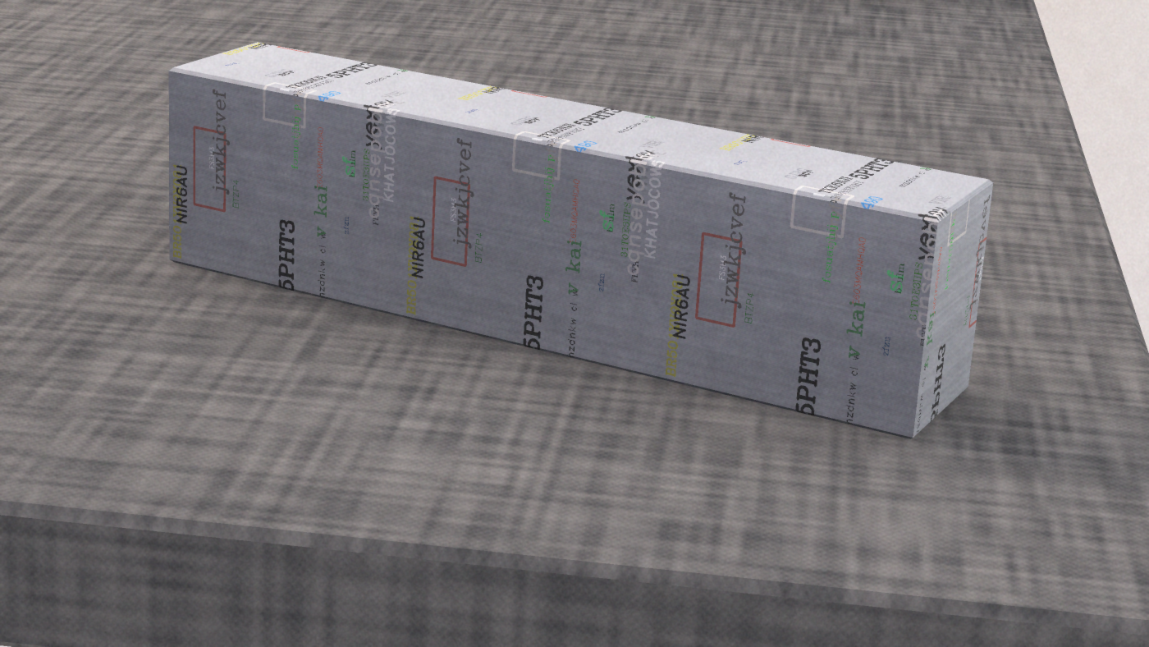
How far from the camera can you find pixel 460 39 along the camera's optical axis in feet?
2.608

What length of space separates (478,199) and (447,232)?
0.039ft

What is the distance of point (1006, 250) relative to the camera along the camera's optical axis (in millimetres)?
603

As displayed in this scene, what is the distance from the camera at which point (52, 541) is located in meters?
0.424

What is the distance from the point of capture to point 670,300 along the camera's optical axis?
1.619ft

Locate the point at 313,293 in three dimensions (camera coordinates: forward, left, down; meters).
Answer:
(0.538, 0.061, -0.007)

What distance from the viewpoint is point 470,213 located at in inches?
20.13

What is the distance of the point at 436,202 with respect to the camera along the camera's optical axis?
515mm

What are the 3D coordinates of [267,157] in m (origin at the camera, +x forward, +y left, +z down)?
(0.533, 0.071, -0.038)

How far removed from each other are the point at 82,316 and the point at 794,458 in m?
0.166

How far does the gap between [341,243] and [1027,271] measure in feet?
0.583

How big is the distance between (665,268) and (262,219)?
0.341 ft

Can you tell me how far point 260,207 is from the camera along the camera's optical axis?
53.8 centimetres

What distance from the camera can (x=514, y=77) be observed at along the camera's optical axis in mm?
748

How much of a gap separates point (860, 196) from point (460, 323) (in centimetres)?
10.1

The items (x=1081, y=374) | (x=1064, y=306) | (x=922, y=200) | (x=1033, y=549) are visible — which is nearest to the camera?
(x=1033, y=549)

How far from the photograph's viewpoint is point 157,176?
622mm

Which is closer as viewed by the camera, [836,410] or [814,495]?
[814,495]

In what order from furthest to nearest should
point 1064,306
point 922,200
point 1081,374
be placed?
1. point 1064,306
2. point 1081,374
3. point 922,200

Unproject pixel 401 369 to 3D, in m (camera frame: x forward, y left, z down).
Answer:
(0.498, 0.037, 0.010)

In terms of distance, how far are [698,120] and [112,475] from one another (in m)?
0.313

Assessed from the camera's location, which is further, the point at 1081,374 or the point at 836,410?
the point at 1081,374
